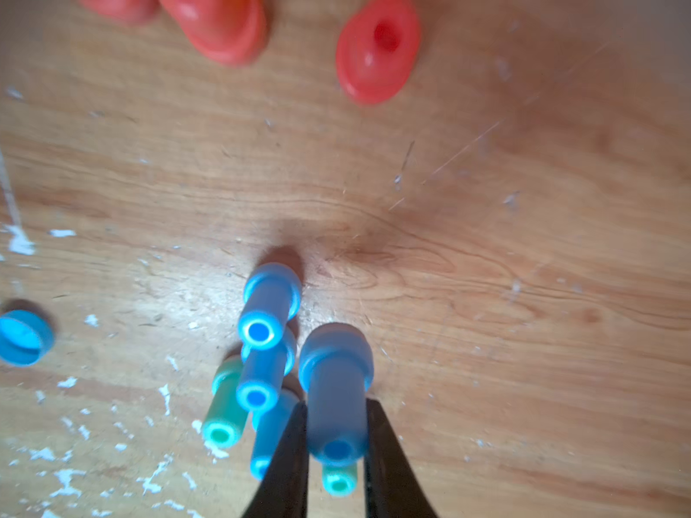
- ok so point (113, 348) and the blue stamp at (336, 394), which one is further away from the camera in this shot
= point (113, 348)
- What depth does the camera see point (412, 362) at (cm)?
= 16
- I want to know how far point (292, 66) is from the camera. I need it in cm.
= 11
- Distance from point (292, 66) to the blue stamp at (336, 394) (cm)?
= 11
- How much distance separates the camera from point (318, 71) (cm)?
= 11
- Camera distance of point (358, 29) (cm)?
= 8
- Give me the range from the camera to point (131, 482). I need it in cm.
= 19
